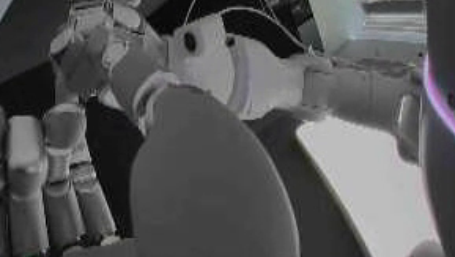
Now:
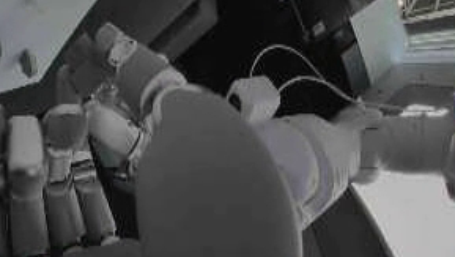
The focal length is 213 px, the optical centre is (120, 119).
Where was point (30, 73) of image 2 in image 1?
out of view
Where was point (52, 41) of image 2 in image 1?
out of view
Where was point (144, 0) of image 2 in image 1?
out of view
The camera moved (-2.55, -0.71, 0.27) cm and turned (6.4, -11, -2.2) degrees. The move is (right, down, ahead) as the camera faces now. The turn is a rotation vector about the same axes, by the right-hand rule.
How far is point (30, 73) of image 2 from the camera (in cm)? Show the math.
Same point in image 1: out of view, so can't triangulate
Depth by eye ≈ 23.3 cm
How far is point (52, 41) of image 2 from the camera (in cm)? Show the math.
Same point in image 1: out of view, so can't triangulate
Depth by eye ≈ 26.7 cm
